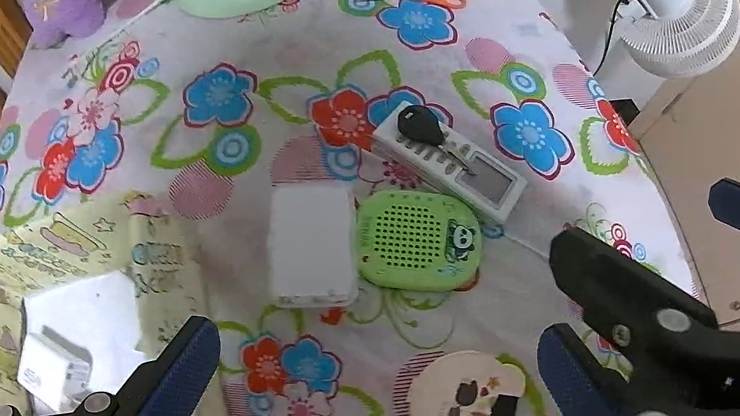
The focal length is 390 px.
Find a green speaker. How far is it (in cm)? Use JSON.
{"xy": [417, 240], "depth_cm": 28.1}
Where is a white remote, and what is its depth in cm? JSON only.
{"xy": [455, 163], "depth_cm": 29.1}
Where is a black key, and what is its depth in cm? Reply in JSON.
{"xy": [420, 126], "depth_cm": 29.4}
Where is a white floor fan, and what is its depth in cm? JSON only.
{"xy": [679, 7], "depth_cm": 46.9}
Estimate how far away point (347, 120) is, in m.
0.326
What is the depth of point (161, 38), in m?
0.363
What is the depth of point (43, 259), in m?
0.195
